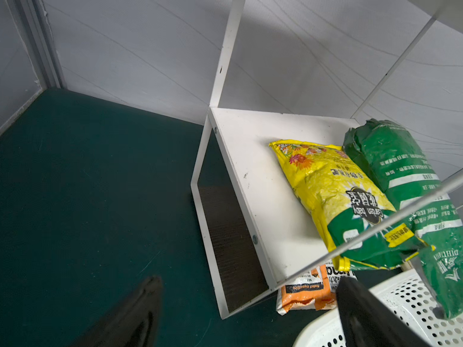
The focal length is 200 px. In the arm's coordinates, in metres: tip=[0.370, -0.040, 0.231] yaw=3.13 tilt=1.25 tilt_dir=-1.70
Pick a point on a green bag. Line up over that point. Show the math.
Green bag: at (380, 145)
Going straight down, the gripper lands at: (190, 342)
Gap right in the picture ≈ 0.158 m
Gap up in the picture ≈ 0.156 m
Picture right, in the arm's axes = (cos(yaw), sin(yaw)) = (cos(3.13), sin(3.13)) = (-1.000, 0.012)
Picture up, in the arm's axes = (-sin(yaw), cos(yaw)) = (-0.012, -1.000)
Move = gap right · picture right + gap up · picture up = 0.158 · (-1.000, 0.012) + 0.156 · (-0.012, -1.000) = (-0.160, -0.154) m
Goal = tip + move = (0.370, -0.040) + (-0.160, -0.154) = (0.210, -0.194) m
Distance to move = √((-0.160)² + (-0.154)²) = 0.222 m
Lined up already (within 0.02 m)? 0.222 ≥ 0.02, so no
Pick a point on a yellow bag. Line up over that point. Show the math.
Yellow bag: at (346, 204)
Going straight down, the gripper lands at: (190, 342)
Gap right in the picture ≈ 0.086 m
Gap up in the picture ≈ 0.069 m
Picture right, in the arm's axes = (cos(yaw), sin(yaw)) = (cos(3.13), sin(3.13)) = (-1.000, 0.012)
Picture up, in the arm's axes = (-sin(yaw), cos(yaw)) = (-0.012, -1.000)
Move = gap right · picture right + gap up · picture up = 0.086 · (-1.000, 0.012) + 0.069 · (-0.012, -1.000) = (-0.087, -0.068) m
Goal = tip + move = (0.370, -0.040) + (-0.087, -0.068) = (0.283, -0.108) m
Distance to move = √((-0.087)² + (-0.068)²) = 0.110 m
Lined up already (within 0.02 m)? 0.110 ≥ 0.02, so no
